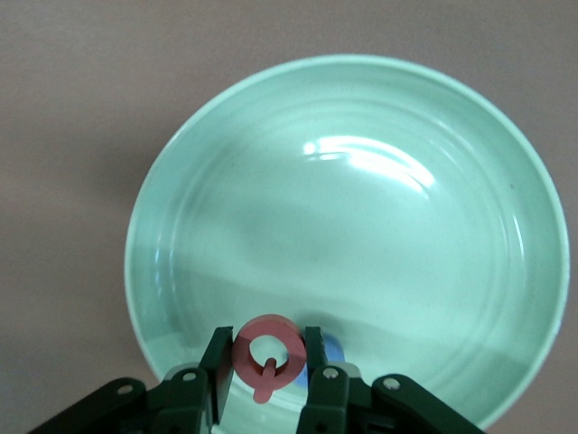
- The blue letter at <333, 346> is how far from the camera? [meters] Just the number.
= 0.180
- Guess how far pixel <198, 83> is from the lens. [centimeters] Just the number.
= 16.7
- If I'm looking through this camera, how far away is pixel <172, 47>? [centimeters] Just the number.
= 16.4
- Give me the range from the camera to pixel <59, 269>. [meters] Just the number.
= 0.188
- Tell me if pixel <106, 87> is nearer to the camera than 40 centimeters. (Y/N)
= Y
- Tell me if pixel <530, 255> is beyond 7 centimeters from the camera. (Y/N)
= Y
